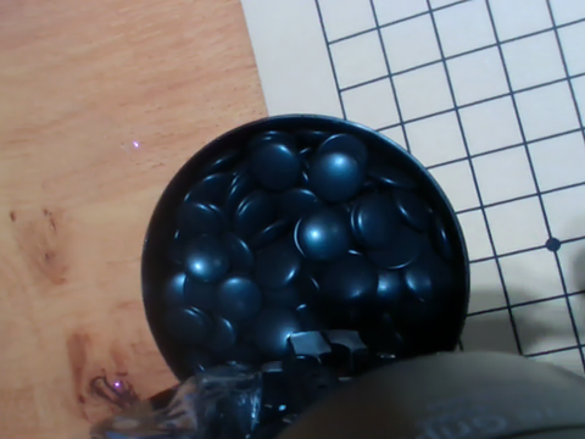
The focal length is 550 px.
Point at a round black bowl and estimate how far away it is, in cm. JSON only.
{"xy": [428, 317], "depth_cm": 21.7}
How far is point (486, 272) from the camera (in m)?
0.246
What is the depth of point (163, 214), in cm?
23.4
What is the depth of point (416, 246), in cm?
21.6
